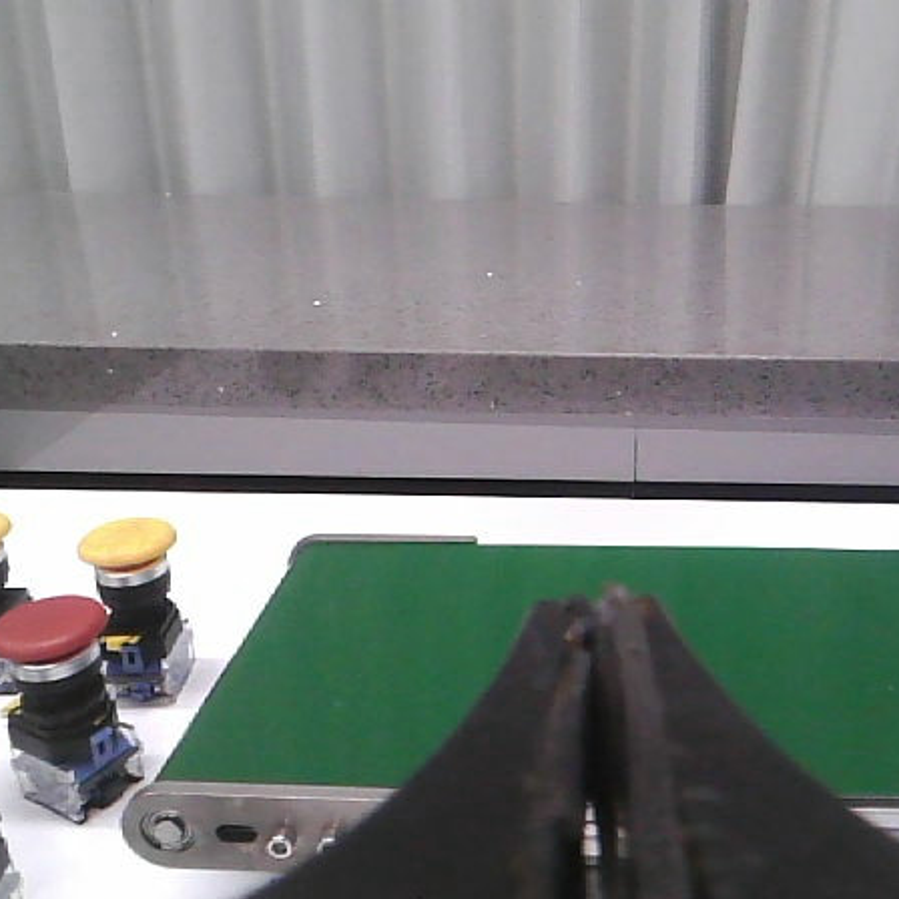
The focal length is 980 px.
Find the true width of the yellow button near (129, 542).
36 mm
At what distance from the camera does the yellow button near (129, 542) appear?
410 mm
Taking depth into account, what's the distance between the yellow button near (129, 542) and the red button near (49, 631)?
66 mm
